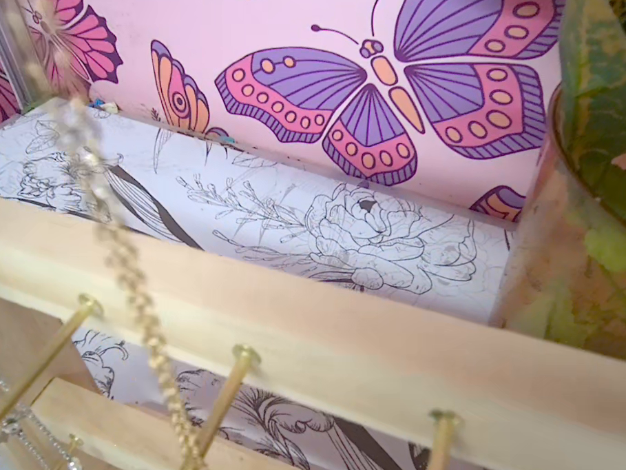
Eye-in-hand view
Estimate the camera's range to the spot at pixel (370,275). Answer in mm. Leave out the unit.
347
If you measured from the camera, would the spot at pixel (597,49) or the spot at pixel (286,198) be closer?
spot at pixel (597,49)
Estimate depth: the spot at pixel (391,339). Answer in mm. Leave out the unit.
83
